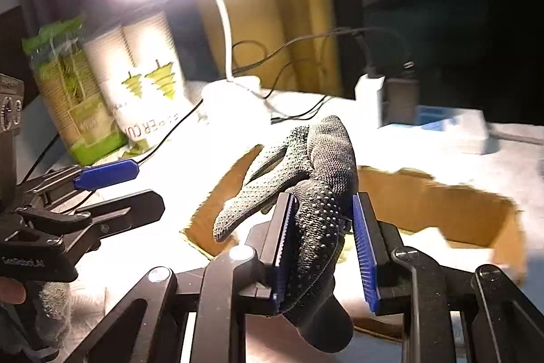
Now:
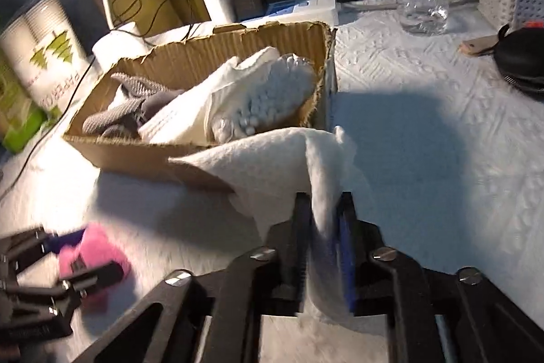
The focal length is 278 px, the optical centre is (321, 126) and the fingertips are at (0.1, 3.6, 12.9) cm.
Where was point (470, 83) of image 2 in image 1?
out of view
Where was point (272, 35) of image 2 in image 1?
[460, 197]
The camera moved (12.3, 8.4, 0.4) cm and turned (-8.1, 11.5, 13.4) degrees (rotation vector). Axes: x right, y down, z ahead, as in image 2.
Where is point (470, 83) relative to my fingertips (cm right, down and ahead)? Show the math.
In image 1: out of view, so can't triangulate
Estimated depth ≈ 23.4 cm
Right of the camera ≈ 14.0 cm
Down from the camera ≈ -4.0 cm
Offset = (right, down, depth) − fingertips = (14.0, -4.0, 23.4) − (0.1, 3.6, 12.9) = (13.9, -7.6, 10.5) cm
If I closed now, would that point be between the fingertips? no
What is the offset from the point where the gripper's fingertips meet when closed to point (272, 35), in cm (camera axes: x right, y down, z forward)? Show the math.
In image 1: (460, 197)
Lens distortion: too large to triangulate
Estimated depth ≈ 23.0 cm
Right of the camera ≈ -4.3 cm
Down from the camera ≈ -7.9 cm
Offset = (right, down, depth) − fingertips = (-4.3, -7.9, 23.0) − (0.1, 3.6, 12.9) = (-4.4, -11.5, 10.1) cm
If I closed now, would that point be between the fingertips? no
